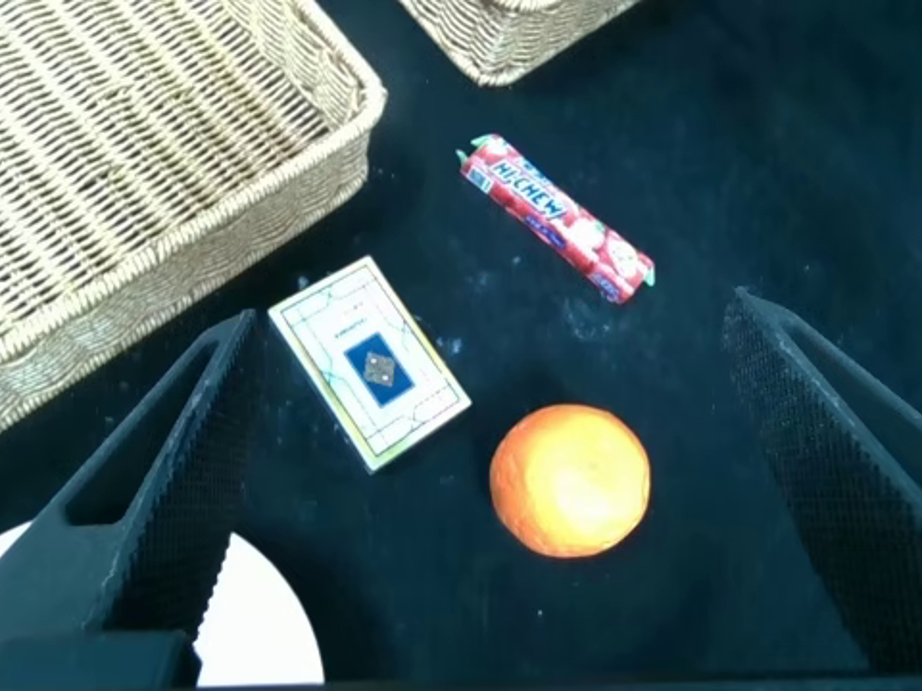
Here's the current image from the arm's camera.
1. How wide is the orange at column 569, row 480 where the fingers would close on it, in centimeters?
6.8 cm
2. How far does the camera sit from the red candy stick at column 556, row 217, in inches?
14.0 in
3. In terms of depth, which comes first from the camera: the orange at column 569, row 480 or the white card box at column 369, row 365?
the orange
